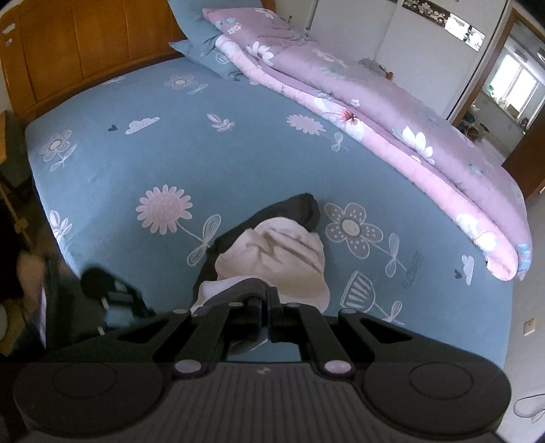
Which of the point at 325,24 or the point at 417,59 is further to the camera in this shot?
the point at 325,24

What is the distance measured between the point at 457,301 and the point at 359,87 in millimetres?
770

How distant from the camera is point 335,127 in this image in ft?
2.902

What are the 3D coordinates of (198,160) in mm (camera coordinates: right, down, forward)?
(-181, -201, 661)

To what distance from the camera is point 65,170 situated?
570 millimetres

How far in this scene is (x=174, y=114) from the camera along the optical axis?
2.531 feet

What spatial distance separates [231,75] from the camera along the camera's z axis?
1.005m

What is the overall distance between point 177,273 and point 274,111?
0.692 meters

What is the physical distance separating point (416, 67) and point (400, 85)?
253 millimetres

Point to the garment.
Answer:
[272,252]

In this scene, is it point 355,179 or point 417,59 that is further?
point 417,59

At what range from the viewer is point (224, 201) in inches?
23.52

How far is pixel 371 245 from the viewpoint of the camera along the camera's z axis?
1.964ft

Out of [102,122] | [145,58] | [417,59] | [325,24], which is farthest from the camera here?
[325,24]

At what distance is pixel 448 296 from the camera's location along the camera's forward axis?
0.550 meters

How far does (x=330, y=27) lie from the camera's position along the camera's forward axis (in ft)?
5.857

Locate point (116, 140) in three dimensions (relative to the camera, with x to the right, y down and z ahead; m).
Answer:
(-0.466, -0.296, 0.662)

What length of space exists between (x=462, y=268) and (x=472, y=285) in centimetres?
6.8

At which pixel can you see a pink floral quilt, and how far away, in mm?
(391, 112), 711 mm
